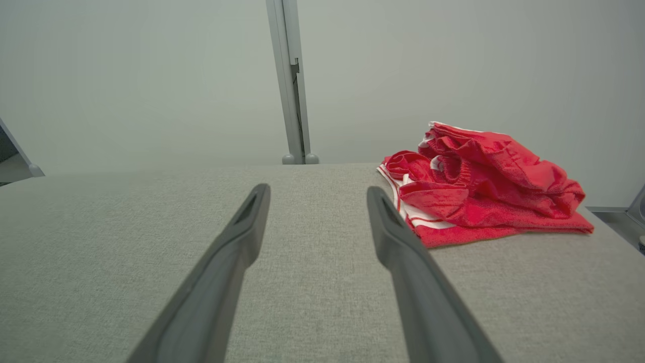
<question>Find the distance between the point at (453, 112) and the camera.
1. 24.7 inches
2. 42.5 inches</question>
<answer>1</answer>
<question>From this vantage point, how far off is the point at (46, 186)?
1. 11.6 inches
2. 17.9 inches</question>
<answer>2</answer>
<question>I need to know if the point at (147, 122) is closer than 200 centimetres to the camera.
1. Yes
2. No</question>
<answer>1</answer>
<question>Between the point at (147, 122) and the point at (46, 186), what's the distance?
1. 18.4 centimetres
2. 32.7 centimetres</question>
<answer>2</answer>
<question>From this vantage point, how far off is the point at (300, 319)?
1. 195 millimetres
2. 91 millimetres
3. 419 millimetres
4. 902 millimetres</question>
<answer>1</answer>
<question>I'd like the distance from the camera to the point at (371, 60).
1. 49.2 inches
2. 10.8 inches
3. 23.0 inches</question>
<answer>3</answer>
